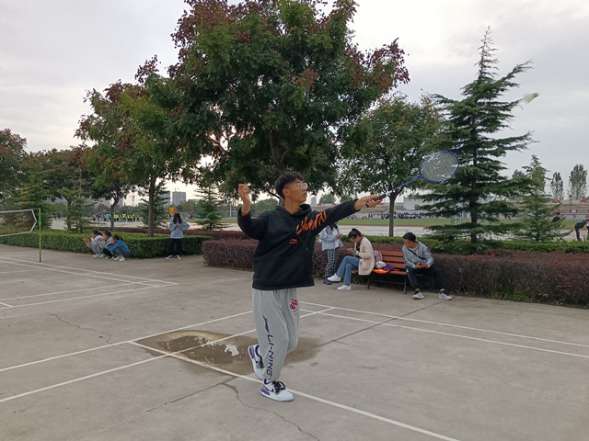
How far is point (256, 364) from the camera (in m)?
3.695
